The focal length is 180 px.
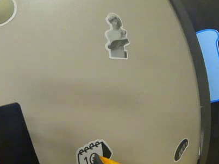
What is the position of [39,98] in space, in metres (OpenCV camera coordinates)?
(-0.061, 0.016, 0.147)

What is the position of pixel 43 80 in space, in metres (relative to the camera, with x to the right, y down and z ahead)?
(-0.059, -0.002, 0.152)

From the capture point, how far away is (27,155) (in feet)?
0.367

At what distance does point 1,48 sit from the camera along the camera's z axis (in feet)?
0.423

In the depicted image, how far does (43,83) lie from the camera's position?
151 mm

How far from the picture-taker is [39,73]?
5.91 inches

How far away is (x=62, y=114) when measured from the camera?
0.160 metres

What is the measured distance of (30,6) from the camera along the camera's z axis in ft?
0.502

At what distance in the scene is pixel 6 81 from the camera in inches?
5.08

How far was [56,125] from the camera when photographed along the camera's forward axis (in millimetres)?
155

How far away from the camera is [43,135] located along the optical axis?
14.4cm
